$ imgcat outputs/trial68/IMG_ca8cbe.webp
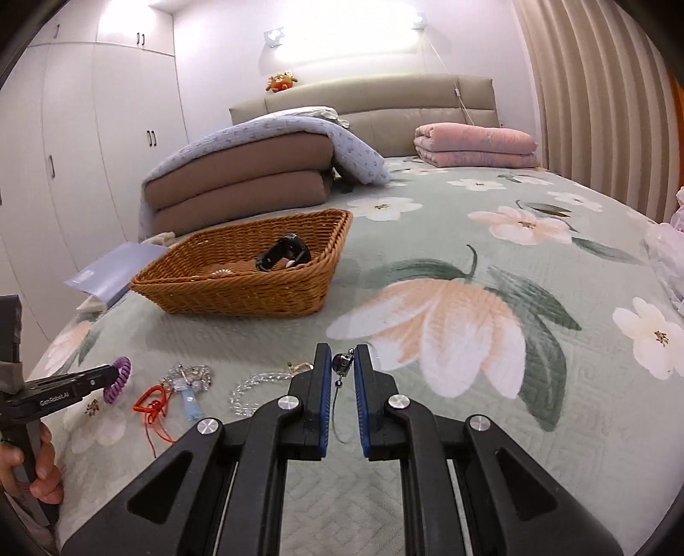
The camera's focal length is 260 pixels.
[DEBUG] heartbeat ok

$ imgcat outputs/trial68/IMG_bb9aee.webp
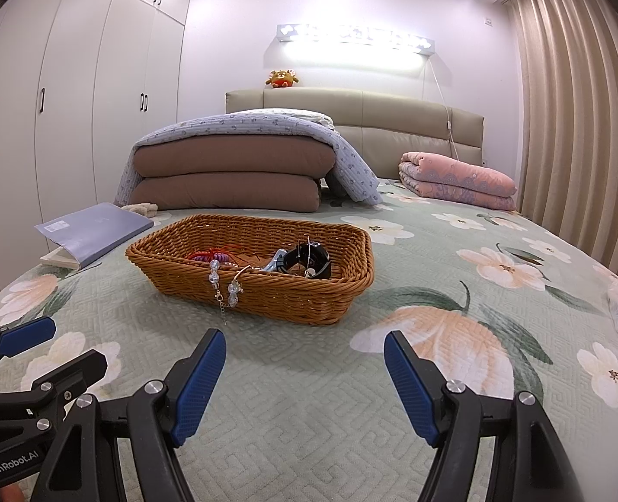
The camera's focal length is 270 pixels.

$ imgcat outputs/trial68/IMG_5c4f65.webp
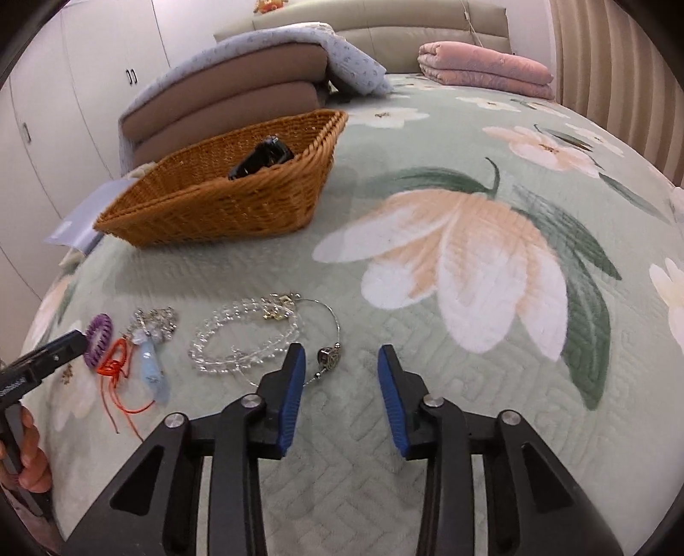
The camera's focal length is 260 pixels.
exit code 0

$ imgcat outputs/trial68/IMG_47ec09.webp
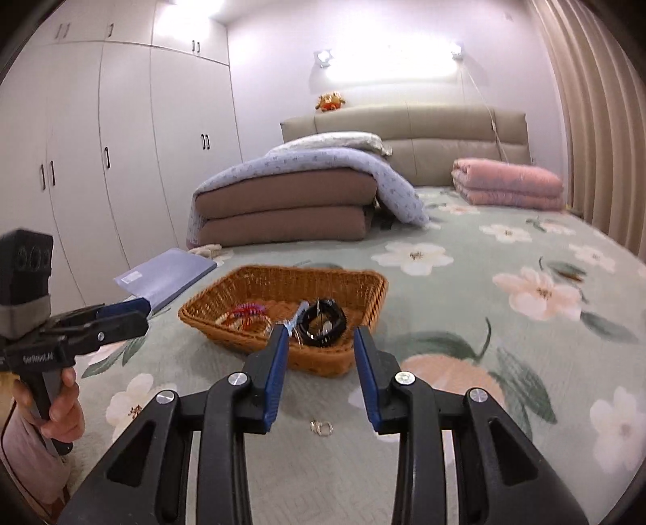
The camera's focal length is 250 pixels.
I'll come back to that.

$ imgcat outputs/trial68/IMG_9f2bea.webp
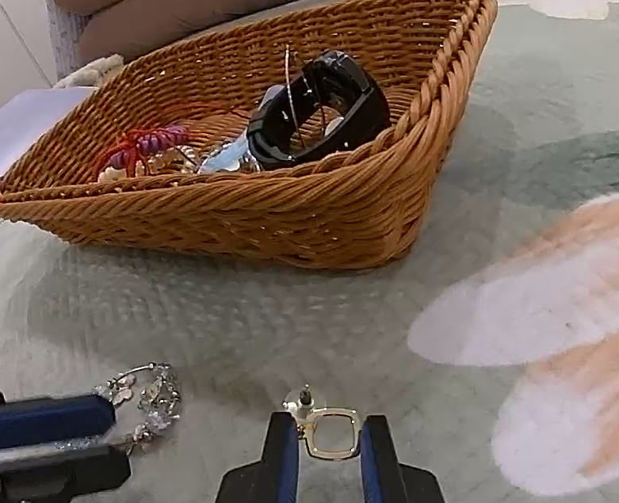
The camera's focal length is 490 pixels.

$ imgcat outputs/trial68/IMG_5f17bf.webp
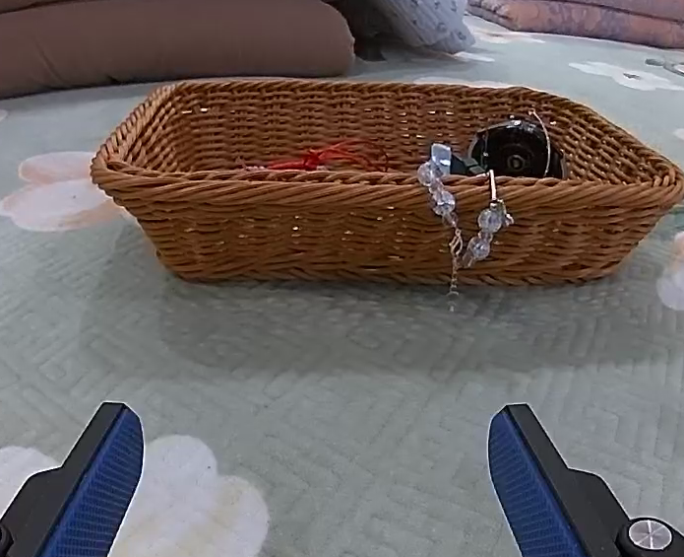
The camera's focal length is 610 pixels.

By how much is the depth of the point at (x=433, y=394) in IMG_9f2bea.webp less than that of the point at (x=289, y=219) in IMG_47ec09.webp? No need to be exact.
24 in.

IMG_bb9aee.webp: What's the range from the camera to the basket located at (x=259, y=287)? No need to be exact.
9 in.

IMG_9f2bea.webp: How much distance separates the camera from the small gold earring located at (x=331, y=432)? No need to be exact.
5 in.

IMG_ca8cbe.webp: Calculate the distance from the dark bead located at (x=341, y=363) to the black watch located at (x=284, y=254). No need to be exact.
8 in.

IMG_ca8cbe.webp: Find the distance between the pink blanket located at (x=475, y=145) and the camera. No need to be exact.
39 in.

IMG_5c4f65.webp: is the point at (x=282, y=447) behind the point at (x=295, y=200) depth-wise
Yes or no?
No.

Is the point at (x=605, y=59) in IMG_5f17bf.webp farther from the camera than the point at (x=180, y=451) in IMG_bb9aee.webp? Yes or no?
Yes.

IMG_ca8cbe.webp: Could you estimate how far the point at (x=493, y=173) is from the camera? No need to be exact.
35 in.

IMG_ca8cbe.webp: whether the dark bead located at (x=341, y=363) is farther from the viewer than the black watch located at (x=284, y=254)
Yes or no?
No.

